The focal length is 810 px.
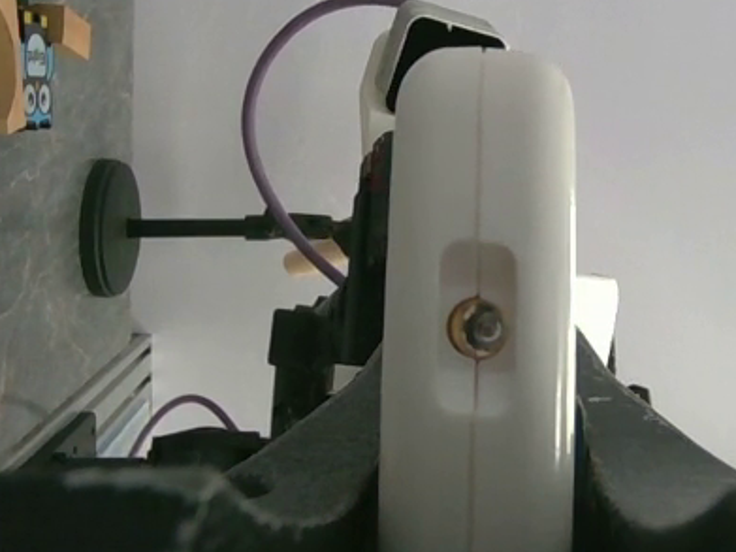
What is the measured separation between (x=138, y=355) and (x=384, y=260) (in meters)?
0.61

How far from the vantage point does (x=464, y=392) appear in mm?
69

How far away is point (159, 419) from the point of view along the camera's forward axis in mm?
882

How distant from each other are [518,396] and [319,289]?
82.5 centimetres

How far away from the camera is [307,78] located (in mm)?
848

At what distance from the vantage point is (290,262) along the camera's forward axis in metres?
0.79

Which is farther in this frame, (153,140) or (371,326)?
(153,140)

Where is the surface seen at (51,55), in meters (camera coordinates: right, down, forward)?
(-0.197, -0.140, 0.538)

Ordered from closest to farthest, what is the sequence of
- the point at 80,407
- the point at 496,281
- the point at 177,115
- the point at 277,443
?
1. the point at 496,281
2. the point at 277,443
3. the point at 80,407
4. the point at 177,115

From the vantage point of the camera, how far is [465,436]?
0.07 meters

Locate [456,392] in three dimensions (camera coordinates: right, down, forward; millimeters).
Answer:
(8, 10, 69)

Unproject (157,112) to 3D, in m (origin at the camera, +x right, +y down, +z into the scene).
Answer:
(-0.208, -0.166, 0.848)

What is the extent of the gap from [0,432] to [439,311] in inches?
20.88

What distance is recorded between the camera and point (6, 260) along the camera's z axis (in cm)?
53.2

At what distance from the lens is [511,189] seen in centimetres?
6.9

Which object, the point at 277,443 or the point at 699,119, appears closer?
the point at 277,443

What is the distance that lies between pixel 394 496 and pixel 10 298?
0.52m

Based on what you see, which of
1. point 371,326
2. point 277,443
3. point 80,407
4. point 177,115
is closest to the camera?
point 277,443

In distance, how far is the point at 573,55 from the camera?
0.84 meters

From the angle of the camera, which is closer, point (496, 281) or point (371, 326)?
point (496, 281)

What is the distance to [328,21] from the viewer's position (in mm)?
839

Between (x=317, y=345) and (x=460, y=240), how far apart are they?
318 millimetres

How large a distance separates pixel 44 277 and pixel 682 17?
675 millimetres
